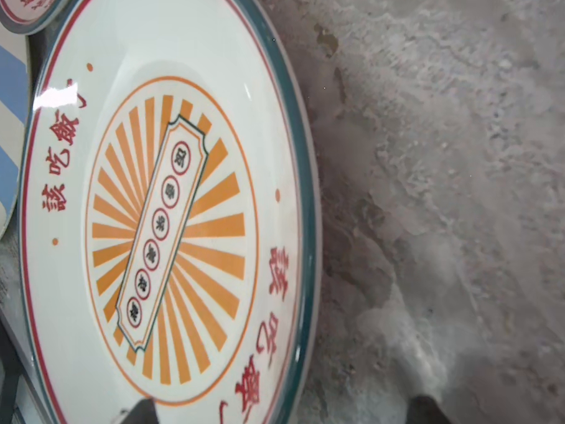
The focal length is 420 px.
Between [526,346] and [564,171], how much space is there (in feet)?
0.120

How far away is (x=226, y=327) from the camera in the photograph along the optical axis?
15.1 cm

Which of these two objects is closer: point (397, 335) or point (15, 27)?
point (397, 335)

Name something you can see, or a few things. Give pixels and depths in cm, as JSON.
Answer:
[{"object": "sunburst plate", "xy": [172, 233], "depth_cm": 17.1}]

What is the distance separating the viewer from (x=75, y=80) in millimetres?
204

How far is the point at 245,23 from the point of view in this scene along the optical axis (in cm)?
11.7

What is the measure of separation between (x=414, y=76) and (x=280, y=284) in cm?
6.5

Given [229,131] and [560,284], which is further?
[229,131]

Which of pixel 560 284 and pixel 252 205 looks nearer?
pixel 560 284

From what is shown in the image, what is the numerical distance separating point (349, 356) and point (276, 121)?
0.066 meters

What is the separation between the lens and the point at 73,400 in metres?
0.202

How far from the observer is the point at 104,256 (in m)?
0.208

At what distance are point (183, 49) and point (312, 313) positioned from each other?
107 mm

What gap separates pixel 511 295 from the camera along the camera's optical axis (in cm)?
9.6

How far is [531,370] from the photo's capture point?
9.4 centimetres

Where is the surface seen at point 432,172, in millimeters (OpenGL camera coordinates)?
(38, 10, -106)

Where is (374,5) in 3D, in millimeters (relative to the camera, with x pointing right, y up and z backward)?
(26, 54, -114)

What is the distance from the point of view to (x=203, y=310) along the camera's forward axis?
0.159 metres
